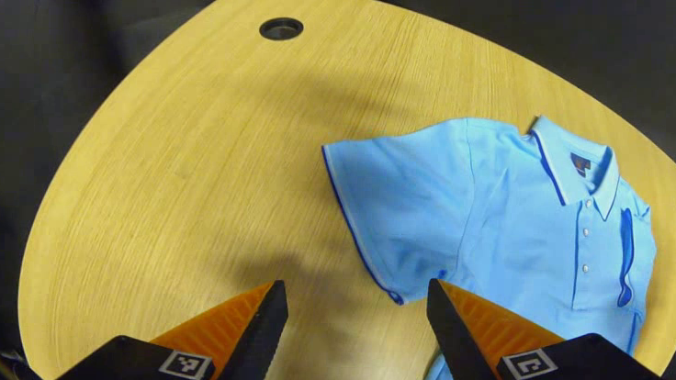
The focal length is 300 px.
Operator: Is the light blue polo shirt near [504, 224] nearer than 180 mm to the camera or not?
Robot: No
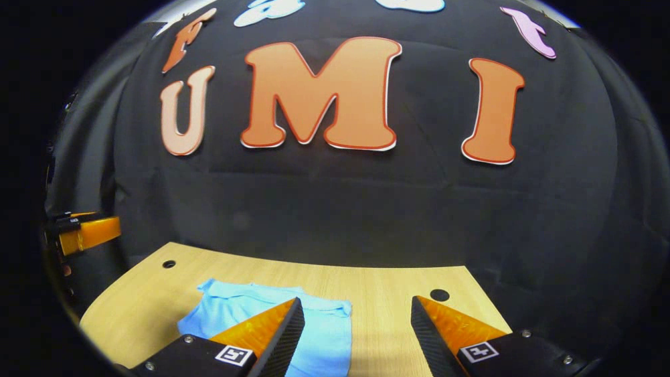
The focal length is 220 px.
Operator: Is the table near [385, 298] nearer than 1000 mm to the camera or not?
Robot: Yes
